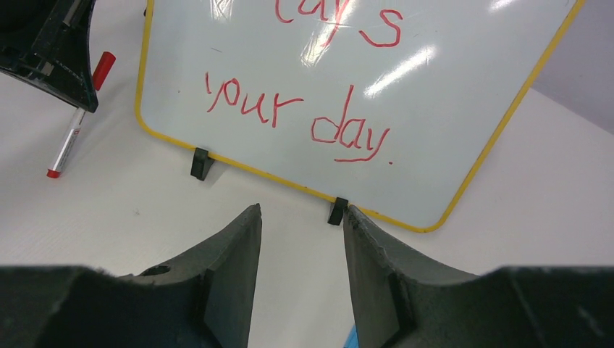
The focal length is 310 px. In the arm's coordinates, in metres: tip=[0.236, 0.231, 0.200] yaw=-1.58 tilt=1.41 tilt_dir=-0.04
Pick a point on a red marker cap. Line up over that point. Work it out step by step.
Red marker cap: pixel (107, 59)
Where the gripper would land: (267, 284)
Offset right in the image: about -0.186 m
Offset up in the image: about 0.209 m
Image right, in the arm's axes = (cos(yaw), sin(yaw)) = (cos(-1.58), sin(-1.58)) = (-0.009, -1.000)
Image up, in the arm's axes = (-sin(yaw), cos(yaw)) = (1.000, -0.009)
Move = offset right * image right + offset up * image up = -0.186 * (-0.009, -1.000) + 0.209 * (1.000, -0.009) = (0.211, 0.184) m
Goal = tip + move = (0.236, 0.231) + (0.211, 0.184) = (0.447, 0.415) m
Distance to move = sqrt(0.211^2 + 0.184^2) = 0.280 m
Lined up before moving (within 0.02 m)? 0.280 >= 0.02, so no
